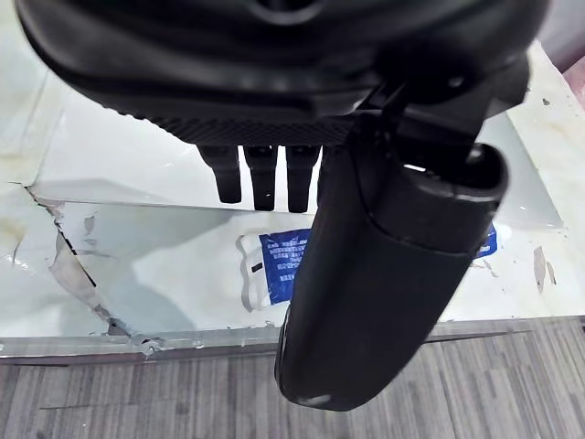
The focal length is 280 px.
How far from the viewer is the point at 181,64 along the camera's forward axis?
4.5cm

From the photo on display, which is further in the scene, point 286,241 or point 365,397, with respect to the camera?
point 286,241

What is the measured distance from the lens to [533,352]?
1.166m

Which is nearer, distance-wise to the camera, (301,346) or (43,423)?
(301,346)

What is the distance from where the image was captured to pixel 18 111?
0.210 m

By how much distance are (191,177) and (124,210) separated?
5.4 centimetres

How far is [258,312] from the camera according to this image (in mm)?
190

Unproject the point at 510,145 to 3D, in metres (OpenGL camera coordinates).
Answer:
(0.263, 0.110, -0.354)

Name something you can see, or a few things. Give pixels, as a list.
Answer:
- tube [284,267]

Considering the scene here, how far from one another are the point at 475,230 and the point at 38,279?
0.740ft

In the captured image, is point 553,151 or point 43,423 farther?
point 43,423

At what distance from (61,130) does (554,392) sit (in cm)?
167.8

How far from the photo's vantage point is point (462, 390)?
101.5 cm

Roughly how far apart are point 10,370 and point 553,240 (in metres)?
1.175

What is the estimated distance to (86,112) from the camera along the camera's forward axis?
226 mm

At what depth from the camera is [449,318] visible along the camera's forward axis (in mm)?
225

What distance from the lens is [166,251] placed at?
7.54 inches

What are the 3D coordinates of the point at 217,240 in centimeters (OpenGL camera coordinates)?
(-6.5, -0.6, -20.4)
